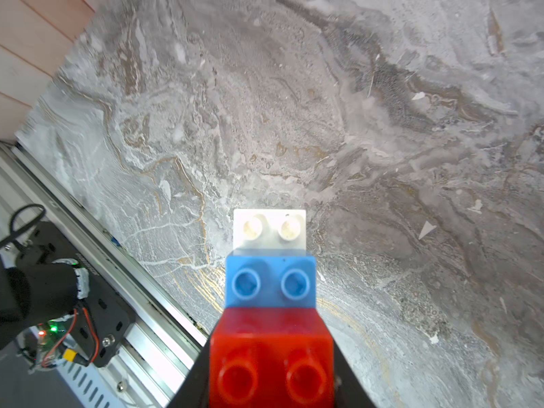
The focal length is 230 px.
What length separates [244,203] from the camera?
271mm

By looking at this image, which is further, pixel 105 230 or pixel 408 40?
pixel 105 230

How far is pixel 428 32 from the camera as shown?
10.04 inches

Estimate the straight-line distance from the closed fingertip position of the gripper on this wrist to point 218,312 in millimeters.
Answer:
186

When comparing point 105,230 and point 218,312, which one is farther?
point 105,230

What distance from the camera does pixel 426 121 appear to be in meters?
0.242

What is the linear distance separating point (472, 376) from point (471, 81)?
10.53 inches

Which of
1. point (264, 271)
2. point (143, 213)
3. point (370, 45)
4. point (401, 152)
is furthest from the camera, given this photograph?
point (143, 213)

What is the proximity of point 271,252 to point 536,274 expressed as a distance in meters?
0.273

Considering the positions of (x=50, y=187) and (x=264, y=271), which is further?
(x=50, y=187)

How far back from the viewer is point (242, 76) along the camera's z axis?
0.971 ft

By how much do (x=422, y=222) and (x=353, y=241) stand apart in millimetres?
70

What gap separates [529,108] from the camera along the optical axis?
0.225m

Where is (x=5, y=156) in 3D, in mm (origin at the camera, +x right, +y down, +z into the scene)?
(-433, -72, 369)

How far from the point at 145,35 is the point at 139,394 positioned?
449 millimetres

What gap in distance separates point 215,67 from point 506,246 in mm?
374

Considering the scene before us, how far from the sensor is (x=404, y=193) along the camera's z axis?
237 millimetres

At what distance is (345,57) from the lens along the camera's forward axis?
271 millimetres

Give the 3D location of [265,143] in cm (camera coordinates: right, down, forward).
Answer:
(-0.8, -6.9, 27.6)

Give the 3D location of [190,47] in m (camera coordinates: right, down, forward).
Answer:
(-0.115, -0.207, 0.320)

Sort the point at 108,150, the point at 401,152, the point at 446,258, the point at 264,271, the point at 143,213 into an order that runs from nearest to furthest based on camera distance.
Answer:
the point at 264,271 < the point at 446,258 < the point at 401,152 < the point at 143,213 < the point at 108,150

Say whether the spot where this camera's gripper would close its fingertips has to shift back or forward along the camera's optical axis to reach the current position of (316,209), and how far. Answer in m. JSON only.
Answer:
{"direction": "forward", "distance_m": 0.157}

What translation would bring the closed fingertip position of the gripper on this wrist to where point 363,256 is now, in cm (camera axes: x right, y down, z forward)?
(9.4, 0.1, 14.1)

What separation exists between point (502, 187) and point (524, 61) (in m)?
0.127

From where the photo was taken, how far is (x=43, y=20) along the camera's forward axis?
35.6cm

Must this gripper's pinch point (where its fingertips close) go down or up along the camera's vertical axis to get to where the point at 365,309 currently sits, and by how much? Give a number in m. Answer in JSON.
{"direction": "down", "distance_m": 0.049}

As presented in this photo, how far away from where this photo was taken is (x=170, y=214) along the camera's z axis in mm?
289
